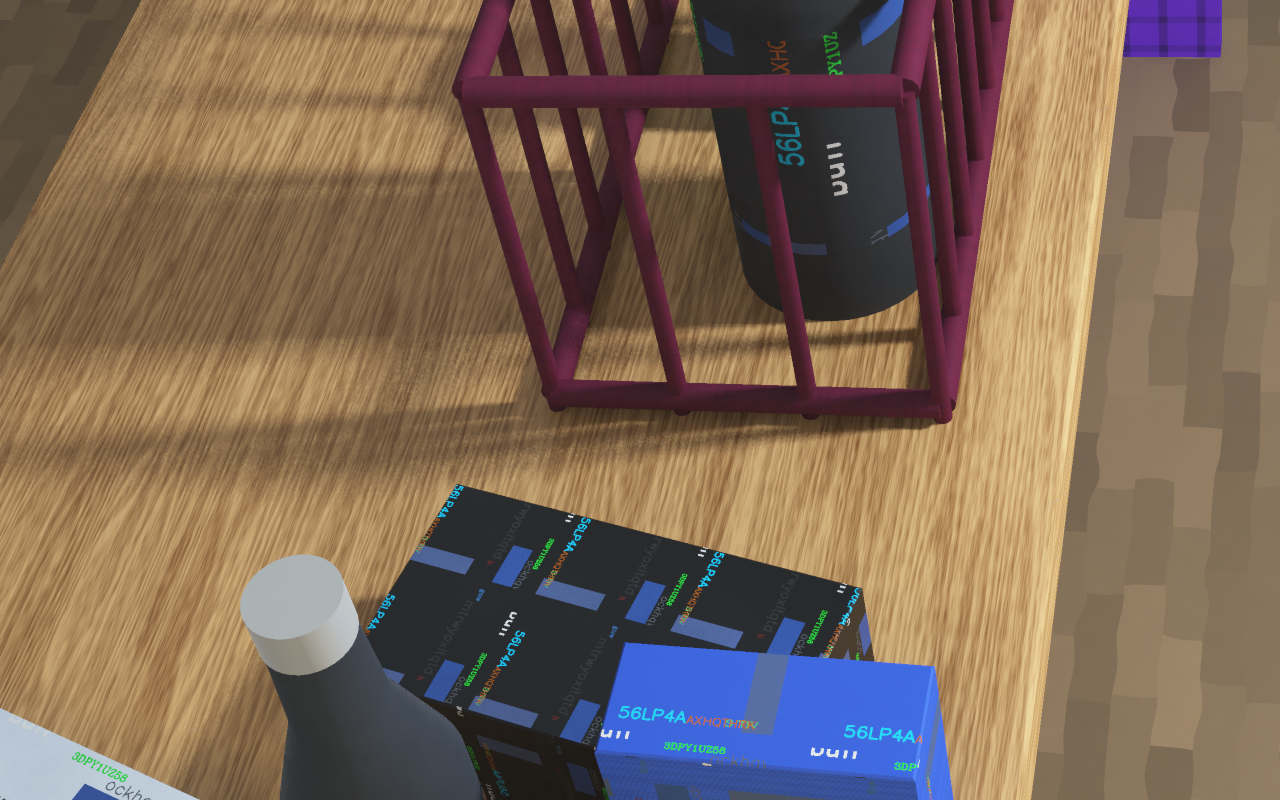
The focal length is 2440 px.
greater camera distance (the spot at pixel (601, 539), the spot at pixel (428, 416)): The spot at pixel (428, 416).
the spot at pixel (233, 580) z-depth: 100.5 cm.
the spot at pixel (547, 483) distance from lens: 101.1 cm.
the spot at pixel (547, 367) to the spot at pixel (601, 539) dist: 13.3 cm.
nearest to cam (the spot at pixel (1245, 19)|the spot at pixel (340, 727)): The spot at pixel (340, 727).
